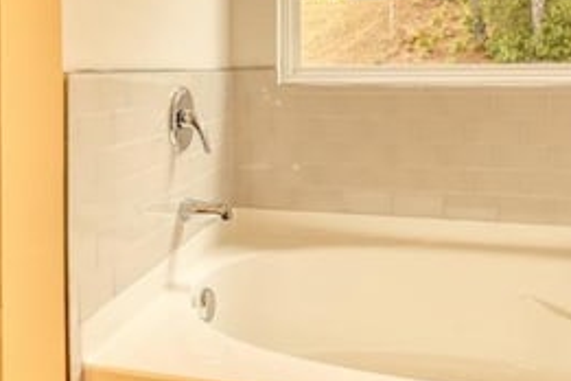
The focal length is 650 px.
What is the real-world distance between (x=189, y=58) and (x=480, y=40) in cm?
98

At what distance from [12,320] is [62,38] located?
55cm

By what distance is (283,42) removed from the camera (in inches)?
87.1

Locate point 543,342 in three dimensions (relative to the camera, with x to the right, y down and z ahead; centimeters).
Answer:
(72, 41, 201)

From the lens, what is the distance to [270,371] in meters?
1.28

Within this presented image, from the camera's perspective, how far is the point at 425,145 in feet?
7.03

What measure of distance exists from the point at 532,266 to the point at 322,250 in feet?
1.97

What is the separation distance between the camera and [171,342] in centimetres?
139

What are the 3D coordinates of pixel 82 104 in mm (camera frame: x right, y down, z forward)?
(-394, -167, 1204)

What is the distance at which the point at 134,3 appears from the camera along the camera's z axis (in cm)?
144

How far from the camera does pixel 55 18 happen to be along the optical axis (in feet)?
3.67

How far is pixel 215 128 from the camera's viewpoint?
6.76ft

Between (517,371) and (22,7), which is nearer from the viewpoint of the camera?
(22,7)

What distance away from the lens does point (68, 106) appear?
1156 millimetres

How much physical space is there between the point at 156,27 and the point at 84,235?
594 mm

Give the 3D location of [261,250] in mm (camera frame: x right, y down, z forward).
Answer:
(-83, 175, 2061)

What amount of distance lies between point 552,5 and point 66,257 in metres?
1.70

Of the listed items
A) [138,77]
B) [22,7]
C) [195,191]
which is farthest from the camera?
[195,191]

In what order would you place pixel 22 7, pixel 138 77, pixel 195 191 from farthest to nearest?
pixel 195 191, pixel 138 77, pixel 22 7

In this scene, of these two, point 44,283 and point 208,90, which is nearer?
point 44,283

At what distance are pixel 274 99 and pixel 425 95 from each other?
1.63 ft

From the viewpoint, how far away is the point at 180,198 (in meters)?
1.78

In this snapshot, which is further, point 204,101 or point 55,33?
point 204,101
